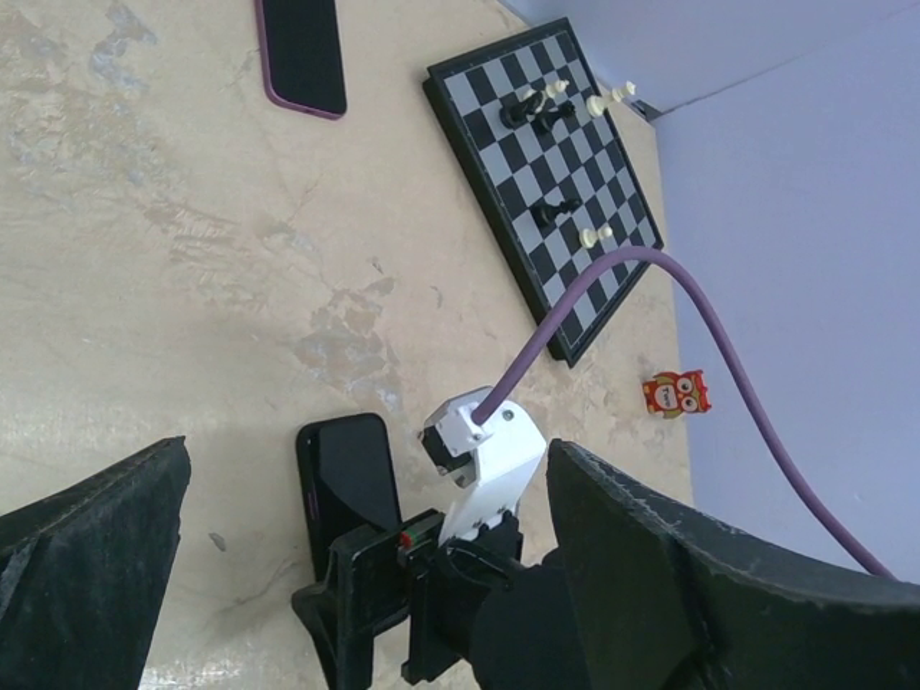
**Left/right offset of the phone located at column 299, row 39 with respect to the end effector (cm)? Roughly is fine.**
left: 7 cm

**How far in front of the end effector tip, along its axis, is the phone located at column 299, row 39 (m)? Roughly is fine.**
about 0.40 m

